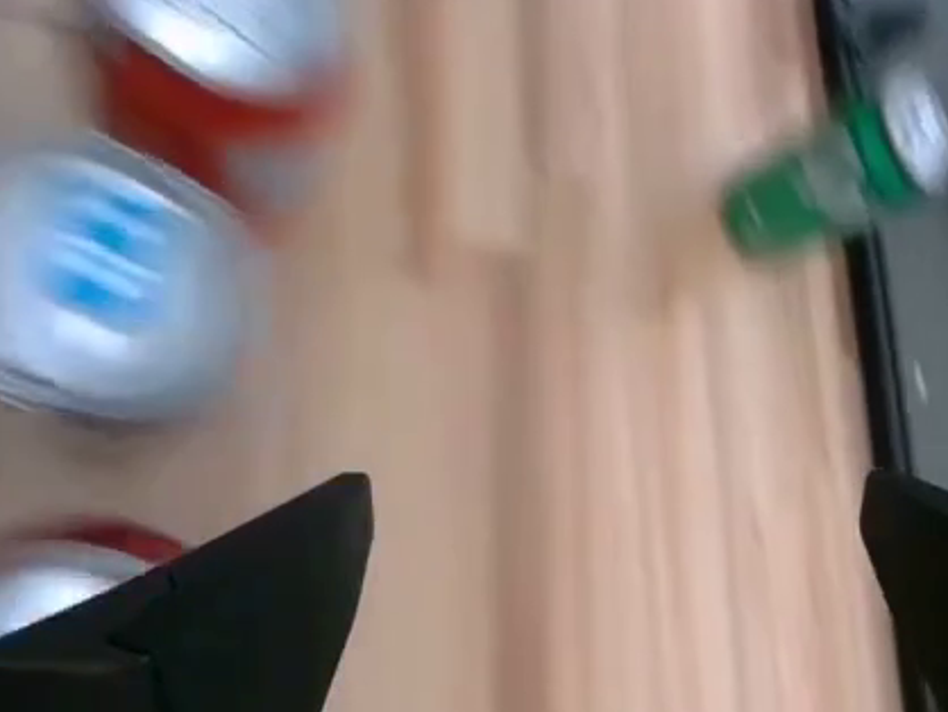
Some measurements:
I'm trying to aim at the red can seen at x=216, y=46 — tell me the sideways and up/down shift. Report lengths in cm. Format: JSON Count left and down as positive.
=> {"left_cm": 8.8, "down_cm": -6.6}
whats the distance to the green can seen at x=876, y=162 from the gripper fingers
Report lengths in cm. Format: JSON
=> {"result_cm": 32.4}
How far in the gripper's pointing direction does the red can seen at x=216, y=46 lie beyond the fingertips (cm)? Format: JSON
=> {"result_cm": 8.4}
